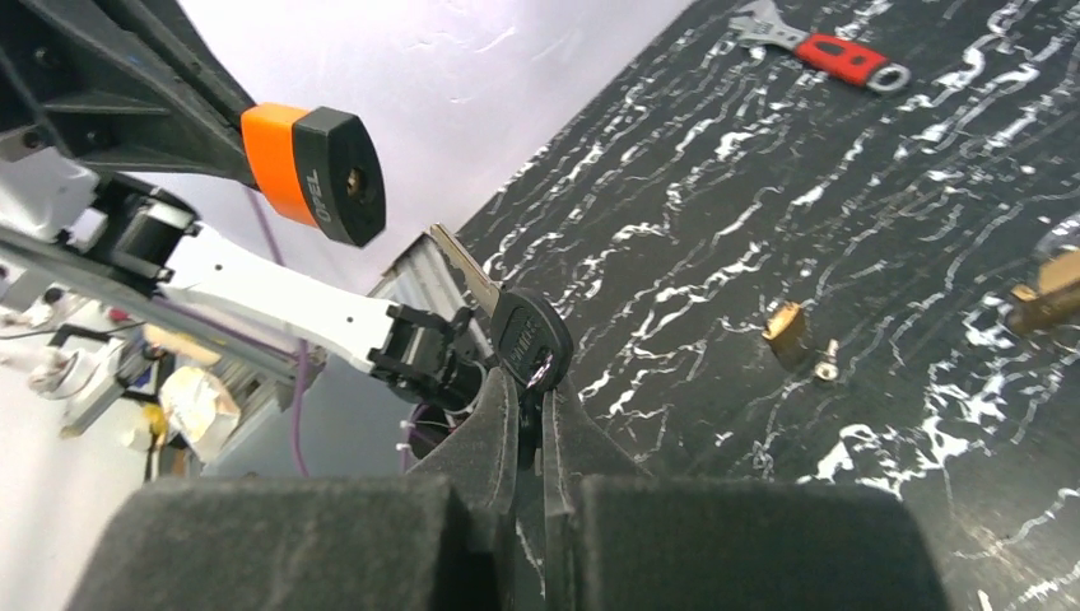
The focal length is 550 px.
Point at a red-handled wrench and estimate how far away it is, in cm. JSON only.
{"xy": [838, 56], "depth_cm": 56.0}
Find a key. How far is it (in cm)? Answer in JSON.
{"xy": [530, 334], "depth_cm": 12.7}
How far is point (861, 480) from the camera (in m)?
0.38
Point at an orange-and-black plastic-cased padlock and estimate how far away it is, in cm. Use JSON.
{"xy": [308, 149], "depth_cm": 17.7}
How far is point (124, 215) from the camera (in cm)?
46.1
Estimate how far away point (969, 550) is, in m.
0.34
